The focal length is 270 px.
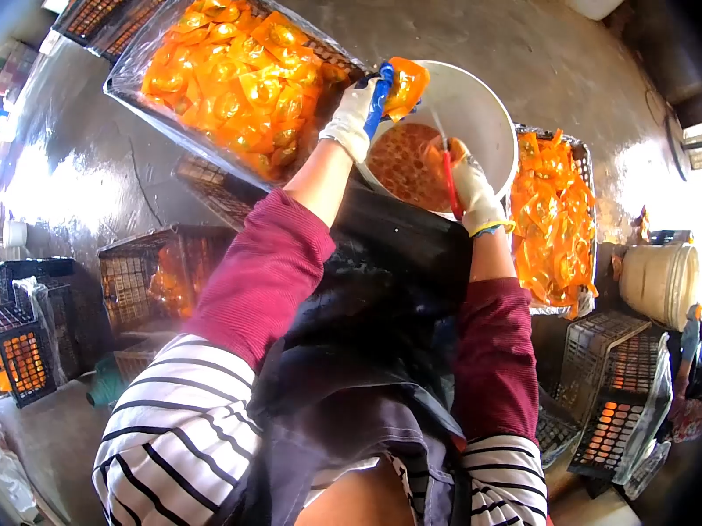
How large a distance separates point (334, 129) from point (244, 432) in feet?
1.055

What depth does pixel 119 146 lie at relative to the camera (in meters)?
0.831

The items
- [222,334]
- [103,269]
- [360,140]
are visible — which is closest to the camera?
[222,334]

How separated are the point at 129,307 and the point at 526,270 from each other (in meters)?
1.227

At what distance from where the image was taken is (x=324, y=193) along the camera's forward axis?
310 mm

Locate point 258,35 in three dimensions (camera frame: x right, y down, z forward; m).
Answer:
(-0.170, -0.445, 0.363)

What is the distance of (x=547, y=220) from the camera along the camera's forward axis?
47.9 cm

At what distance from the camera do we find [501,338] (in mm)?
260

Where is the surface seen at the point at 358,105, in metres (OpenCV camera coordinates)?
(0.012, -0.197, 0.299)

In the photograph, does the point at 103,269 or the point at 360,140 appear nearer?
the point at 360,140

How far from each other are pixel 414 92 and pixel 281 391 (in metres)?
0.383

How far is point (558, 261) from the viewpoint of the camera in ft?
1.684

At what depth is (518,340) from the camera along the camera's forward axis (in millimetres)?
257

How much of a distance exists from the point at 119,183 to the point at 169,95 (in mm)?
803

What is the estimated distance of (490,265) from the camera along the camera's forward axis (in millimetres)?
299

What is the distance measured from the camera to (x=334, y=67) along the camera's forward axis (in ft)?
1.472

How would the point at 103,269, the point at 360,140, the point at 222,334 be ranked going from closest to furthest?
the point at 222,334
the point at 360,140
the point at 103,269

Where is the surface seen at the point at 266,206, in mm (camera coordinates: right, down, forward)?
(-91, -62, 282)

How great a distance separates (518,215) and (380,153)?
389 mm

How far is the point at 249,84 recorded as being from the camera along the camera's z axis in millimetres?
393

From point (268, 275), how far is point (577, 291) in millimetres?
724
